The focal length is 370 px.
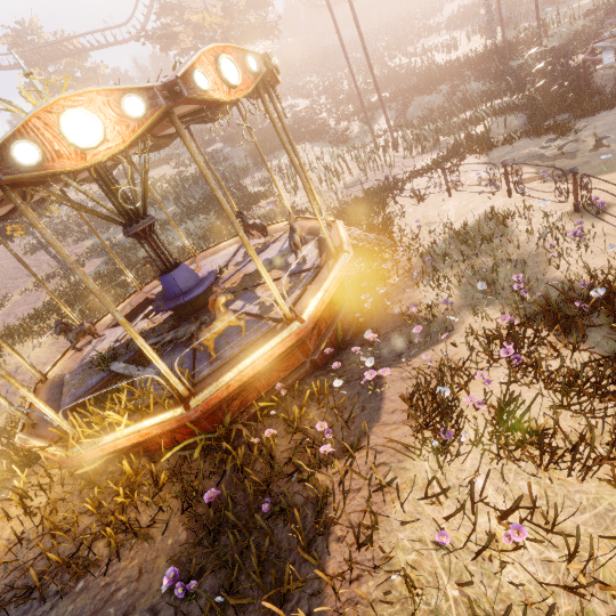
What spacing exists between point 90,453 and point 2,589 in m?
1.82

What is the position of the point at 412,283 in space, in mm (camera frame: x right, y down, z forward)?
(2482, -594, 8455)

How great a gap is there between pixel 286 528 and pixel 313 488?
0.51 meters

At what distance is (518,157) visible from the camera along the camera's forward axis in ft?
35.5

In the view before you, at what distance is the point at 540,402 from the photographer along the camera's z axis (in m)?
4.44

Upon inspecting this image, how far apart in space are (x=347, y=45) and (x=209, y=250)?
2026 inches

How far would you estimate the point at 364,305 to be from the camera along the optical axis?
8126 millimetres

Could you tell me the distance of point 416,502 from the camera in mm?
3709

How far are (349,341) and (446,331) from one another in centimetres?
195

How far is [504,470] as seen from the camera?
3.79 meters

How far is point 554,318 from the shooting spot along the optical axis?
5347 millimetres

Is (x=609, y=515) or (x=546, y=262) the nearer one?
(x=609, y=515)

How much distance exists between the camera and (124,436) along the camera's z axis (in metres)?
5.51

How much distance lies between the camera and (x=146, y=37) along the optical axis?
28486 millimetres

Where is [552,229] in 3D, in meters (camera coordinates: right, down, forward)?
(4.93, -1.58, 7.00)

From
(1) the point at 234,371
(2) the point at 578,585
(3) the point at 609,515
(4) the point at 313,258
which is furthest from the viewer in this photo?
(4) the point at 313,258

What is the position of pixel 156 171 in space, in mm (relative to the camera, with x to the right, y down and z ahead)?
(-13412, -12272, 33130)

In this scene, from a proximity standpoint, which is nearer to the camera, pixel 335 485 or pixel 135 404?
pixel 335 485

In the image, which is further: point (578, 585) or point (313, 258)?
point (313, 258)

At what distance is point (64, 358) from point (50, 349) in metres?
4.00

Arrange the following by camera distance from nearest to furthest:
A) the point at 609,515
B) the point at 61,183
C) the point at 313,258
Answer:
the point at 609,515 < the point at 313,258 < the point at 61,183

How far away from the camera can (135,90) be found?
397cm

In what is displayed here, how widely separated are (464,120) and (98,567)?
1974 centimetres
